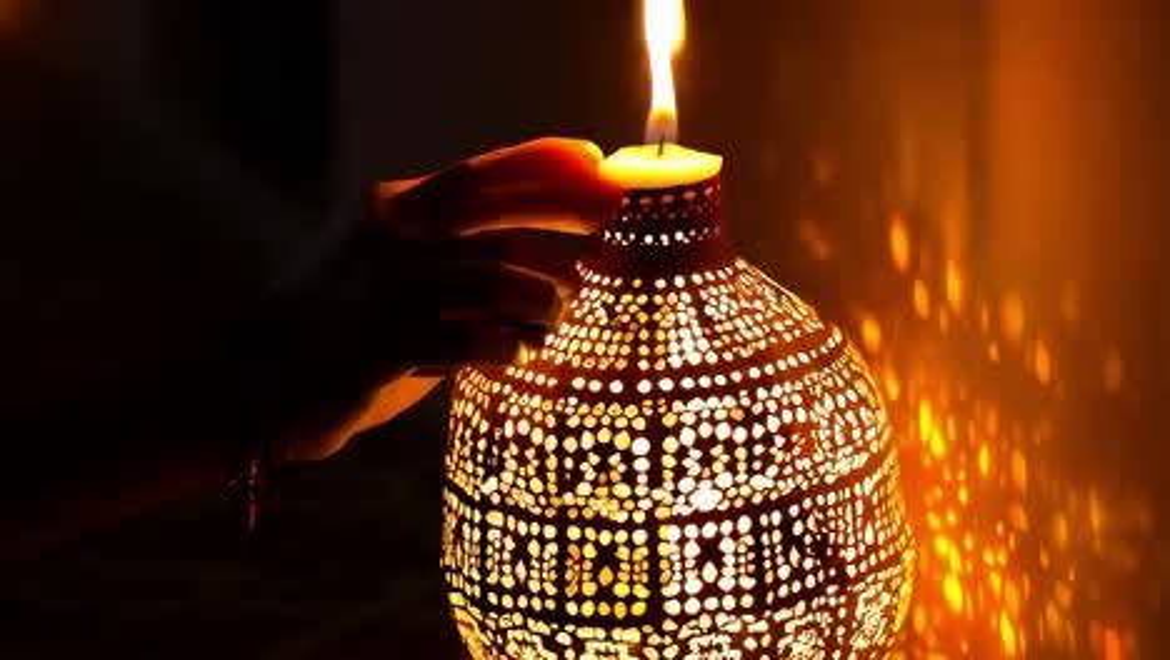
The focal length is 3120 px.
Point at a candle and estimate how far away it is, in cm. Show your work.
Location: (661, 166)
Opposite edges: (601, 168), (721, 166)
Size in the image = √((721 − 601)² + (168 − 166)²) = 120 px
Physical size ≈ 4.2 cm
Distance from the camera = focal length × physical size ÷ size in the image = 3120 × 4.2 ÷ 120 = 109.2 cm
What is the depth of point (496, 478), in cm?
109.4
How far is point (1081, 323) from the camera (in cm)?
112.4
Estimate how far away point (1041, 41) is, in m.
1.122
